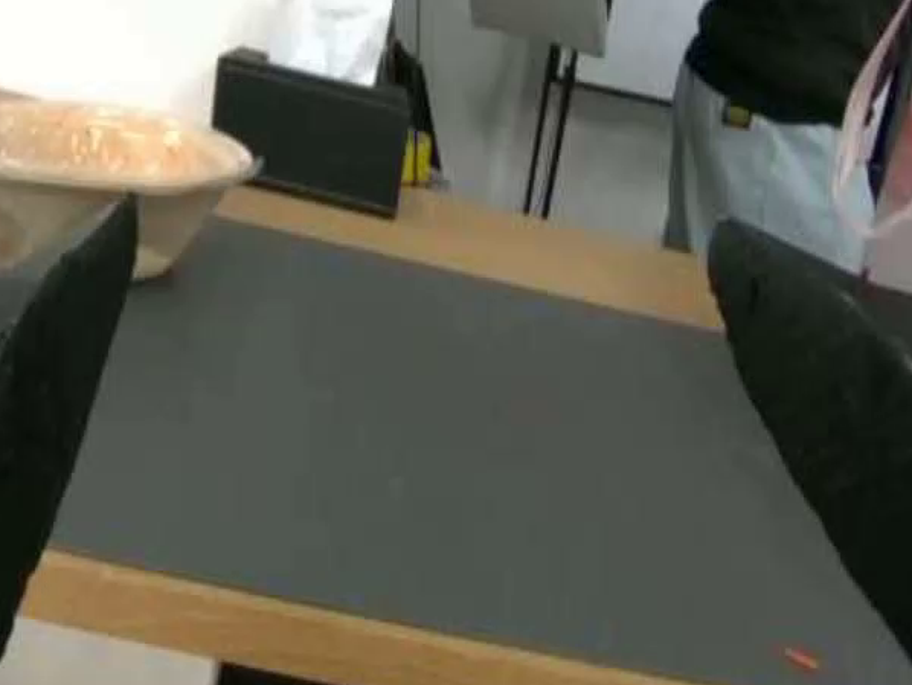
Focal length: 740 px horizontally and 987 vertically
Tip to tip, the black tissue box @ (327,136) measures about 193 mm.
The vector from the black tissue box @ (327,136) to the bowl @ (37,167) has a length of 374 mm.
From where the picture was taken, the black tissue box @ (327,136) is about 741 mm away.
In this image, the depth of the bowl @ (37,167) is roughly 398 mm.
